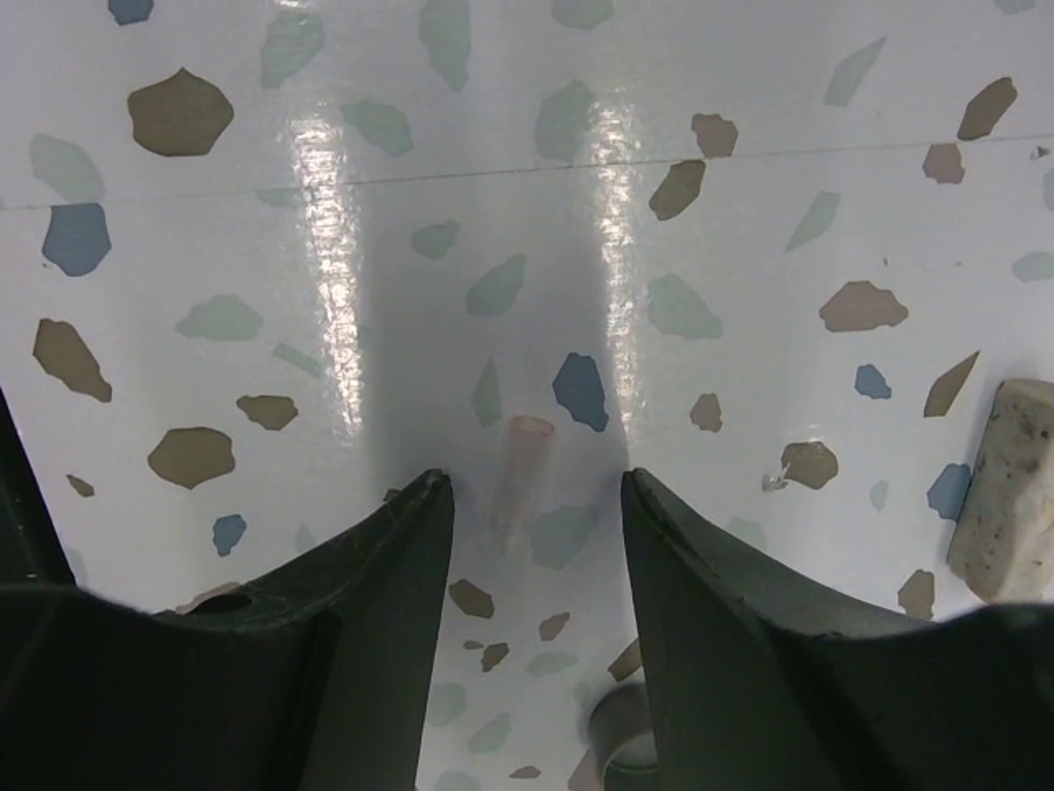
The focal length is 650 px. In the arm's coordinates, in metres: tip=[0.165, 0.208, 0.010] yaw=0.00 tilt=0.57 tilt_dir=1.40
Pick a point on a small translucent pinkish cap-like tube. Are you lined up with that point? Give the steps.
Small translucent pinkish cap-like tube: pixel (529, 437)
Spot straight below the gripper: (532, 475)
Offset right in the image ≈ -0.001 m
Offset up in the image ≈ 0.009 m
Image right, in the arm's axes = (cos(yaw), sin(yaw)) = (cos(0.00), sin(0.00)) = (1.000, 0.000)
Image up, in the arm's axes = (-sin(yaw), cos(yaw)) = (0.000, 1.000)
Move = offset right × image right + offset up × image up = -0.001 × (1.000, 0.000) + 0.009 × (0.000, 1.000) = (-0.001, 0.009) m
New position = tip + move = (0.165, 0.208) + (-0.001, 0.009) = (0.164, 0.217) m
Distance to move = √((-0.001)² + 0.009²) = 0.009 m
Lined up (within 0.02 m)? 0.009 < 0.02, so yes
